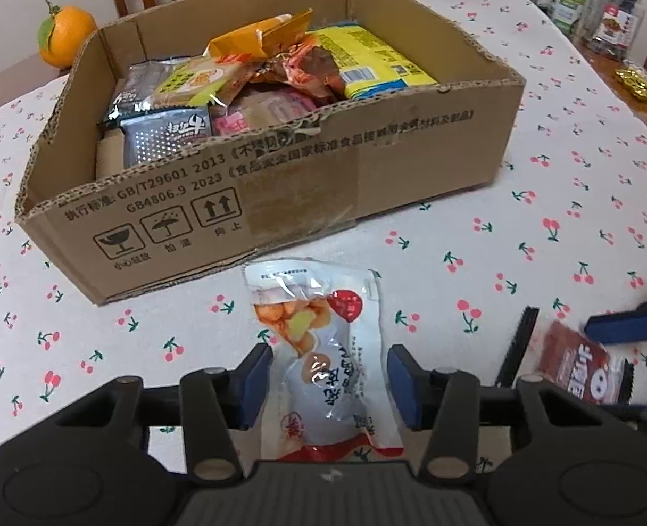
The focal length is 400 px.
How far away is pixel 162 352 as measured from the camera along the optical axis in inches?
7.07

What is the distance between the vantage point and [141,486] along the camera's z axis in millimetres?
52

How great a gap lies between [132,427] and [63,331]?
15.1cm

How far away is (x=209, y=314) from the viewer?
19.1cm

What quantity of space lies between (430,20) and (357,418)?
0.816 feet

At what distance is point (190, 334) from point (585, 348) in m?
0.201

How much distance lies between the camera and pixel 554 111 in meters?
0.286

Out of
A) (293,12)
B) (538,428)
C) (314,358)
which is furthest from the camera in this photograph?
(293,12)

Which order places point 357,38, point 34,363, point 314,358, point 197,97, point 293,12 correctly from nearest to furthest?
point 314,358, point 34,363, point 197,97, point 357,38, point 293,12

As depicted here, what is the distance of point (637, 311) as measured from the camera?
139 mm

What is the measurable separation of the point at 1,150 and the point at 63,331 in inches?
10.11

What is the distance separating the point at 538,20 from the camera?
0.341m

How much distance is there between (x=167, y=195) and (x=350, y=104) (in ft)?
0.272

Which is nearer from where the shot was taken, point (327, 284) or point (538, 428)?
point (538, 428)

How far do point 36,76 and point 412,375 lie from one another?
1.843 ft

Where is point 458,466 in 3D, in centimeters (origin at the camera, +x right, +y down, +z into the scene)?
(2.3, 3.6, 6.0)

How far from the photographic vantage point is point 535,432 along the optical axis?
0.065m

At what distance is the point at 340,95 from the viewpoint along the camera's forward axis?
22.9 centimetres

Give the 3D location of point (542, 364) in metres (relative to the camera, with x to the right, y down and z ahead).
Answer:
(0.107, 0.050, 0.168)

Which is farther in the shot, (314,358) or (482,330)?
(482,330)

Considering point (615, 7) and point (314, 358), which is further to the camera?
point (615, 7)

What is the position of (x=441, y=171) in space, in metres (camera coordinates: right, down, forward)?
(0.064, -0.049, 0.203)

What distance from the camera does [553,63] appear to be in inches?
13.28
